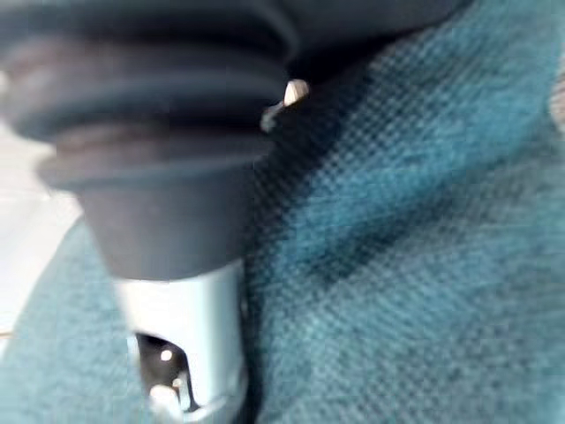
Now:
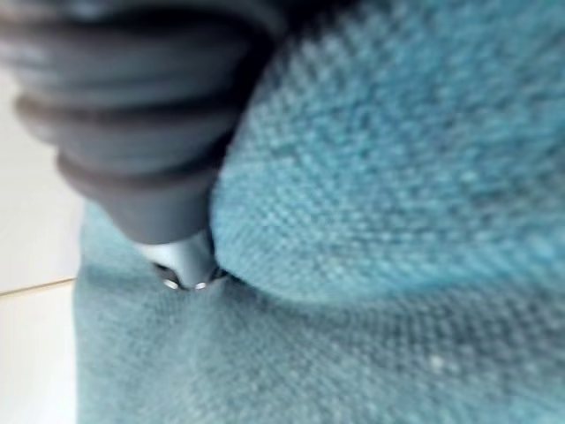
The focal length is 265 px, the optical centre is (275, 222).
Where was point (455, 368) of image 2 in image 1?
out of view
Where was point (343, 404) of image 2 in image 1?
out of view
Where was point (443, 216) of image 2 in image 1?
out of view
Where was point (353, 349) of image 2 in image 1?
out of view
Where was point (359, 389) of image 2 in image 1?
out of view
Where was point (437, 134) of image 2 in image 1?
out of view
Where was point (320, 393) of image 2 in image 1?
out of view
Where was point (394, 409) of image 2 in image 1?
out of view
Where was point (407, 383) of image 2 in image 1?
out of view
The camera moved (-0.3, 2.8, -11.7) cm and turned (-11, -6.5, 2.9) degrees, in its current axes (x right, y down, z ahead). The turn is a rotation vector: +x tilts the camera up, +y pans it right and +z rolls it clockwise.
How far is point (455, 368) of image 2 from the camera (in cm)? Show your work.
Match in image 1: out of view, so can't triangulate
Estimated depth: about 5.5 cm
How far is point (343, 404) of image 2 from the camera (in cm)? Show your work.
Match in image 1: out of view, so can't triangulate
Estimated depth: about 6.9 cm
